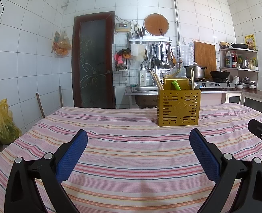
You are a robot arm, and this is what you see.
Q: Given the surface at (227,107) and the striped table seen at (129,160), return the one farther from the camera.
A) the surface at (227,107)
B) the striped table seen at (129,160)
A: A) the surface at (227,107)
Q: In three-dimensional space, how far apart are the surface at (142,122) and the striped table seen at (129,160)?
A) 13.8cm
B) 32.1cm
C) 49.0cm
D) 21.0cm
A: D) 21.0cm
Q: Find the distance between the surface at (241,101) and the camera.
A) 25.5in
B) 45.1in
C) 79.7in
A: B) 45.1in
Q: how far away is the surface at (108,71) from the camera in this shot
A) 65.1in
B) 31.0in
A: A) 65.1in
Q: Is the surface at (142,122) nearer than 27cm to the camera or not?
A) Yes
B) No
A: B) No
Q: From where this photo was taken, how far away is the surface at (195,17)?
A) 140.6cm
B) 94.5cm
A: A) 140.6cm
